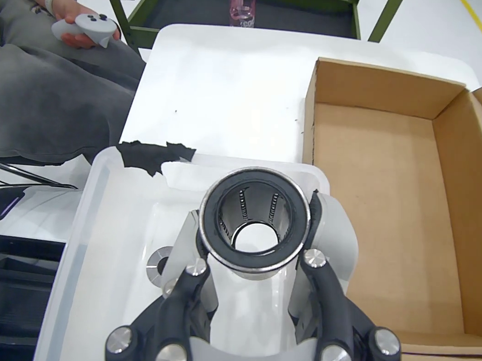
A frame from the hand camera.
Estimate depth: the tray at (x=69, y=253).
The camera is 15.5cm from the tray at (x=69, y=253).

Edge to edge, how wide is the cylindrical bearing at (x=255, y=258)?
It measures about 5.3cm.

what is distance of the cylindrical bearing at (x=255, y=258) to the camera
Its depth is about 9.8cm.

